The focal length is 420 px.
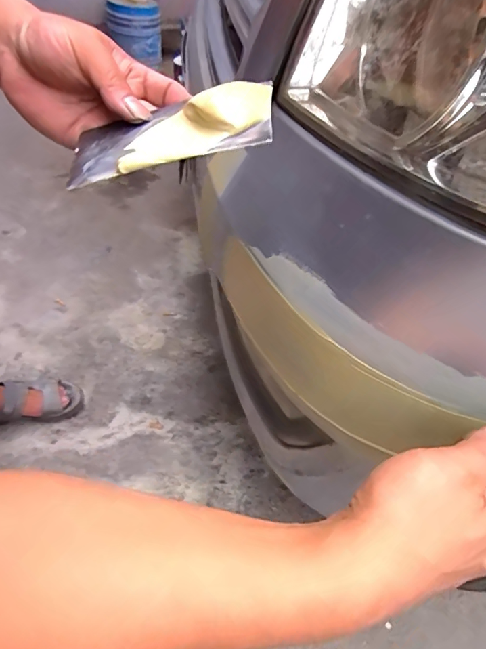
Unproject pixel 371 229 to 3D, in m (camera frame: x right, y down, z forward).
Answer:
(0.081, -0.060, 0.265)

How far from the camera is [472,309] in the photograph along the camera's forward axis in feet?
0.757

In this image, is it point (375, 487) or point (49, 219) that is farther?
point (49, 219)

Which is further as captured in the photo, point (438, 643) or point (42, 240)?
point (42, 240)

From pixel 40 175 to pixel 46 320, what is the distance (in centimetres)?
73.4

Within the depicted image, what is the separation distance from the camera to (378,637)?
2.545ft

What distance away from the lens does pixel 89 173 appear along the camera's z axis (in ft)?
0.857

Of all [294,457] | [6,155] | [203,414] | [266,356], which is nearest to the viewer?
[266,356]

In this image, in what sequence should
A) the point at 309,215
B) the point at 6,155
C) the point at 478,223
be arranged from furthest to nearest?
the point at 6,155 → the point at 309,215 → the point at 478,223

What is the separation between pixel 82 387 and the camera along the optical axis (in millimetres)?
1045

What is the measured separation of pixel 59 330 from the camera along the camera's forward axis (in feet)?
3.962

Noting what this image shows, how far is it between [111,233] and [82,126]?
49.12 inches

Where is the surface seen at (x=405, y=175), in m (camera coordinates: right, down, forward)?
(0.099, -0.090, 0.255)

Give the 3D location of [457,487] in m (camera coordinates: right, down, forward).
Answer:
(0.098, 0.074, 0.192)

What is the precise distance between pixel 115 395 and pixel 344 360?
86.9 centimetres

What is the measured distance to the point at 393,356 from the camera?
0.870ft

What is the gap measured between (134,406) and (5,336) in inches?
18.38

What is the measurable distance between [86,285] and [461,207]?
49.20 inches

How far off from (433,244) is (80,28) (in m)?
0.259

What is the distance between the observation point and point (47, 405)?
0.972m

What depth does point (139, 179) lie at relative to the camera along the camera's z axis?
5.552 feet

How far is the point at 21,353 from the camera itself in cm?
114.7
